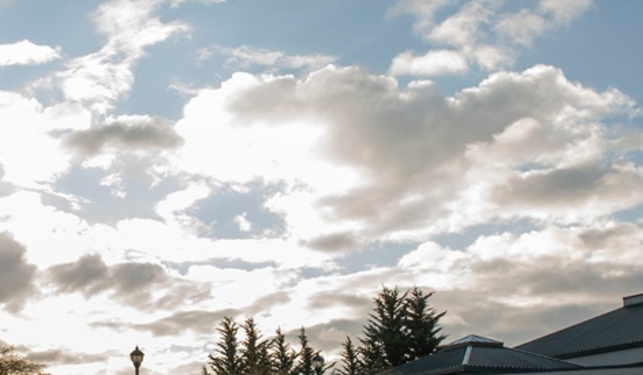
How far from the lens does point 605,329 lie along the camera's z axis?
2498 inches

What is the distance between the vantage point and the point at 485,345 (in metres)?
55.4

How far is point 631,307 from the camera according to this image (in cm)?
6663

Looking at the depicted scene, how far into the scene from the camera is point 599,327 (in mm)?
64820

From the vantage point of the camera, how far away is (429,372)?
168 ft

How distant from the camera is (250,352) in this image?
254ft

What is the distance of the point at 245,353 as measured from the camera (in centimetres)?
7748

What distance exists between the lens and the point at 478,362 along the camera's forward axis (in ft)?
164
